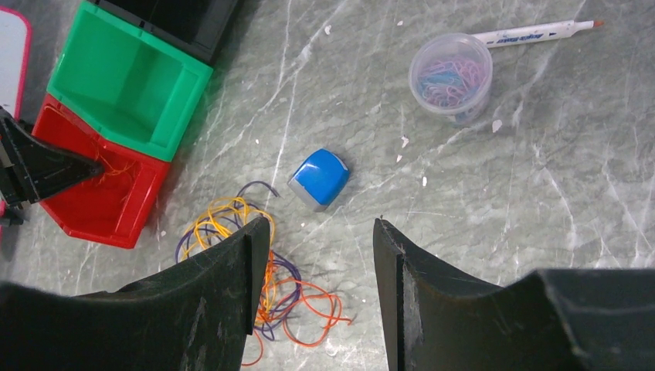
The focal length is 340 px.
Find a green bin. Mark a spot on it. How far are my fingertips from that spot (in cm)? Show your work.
Where the fingertips would meet: at (320, 226), depth ≈ 14.9 cm
Green bin: at (130, 83), depth ≈ 46.5 cm
Ahead = object depth − fingertip depth = 46.5 − 14.9 = 31.6 cm
Right of the fingertips ≈ -27.8 cm
Down from the fingertips ≈ -16.0 cm
Straight-line distance = √(ahead² + right² + down²) = √(31.6² + (-27.8)² + (-16.0)²) = 45.0 cm
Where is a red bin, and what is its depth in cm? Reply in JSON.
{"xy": [99, 210], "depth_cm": 44.1}
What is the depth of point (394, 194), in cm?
31.1
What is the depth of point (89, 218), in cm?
41.7
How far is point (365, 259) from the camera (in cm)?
31.7
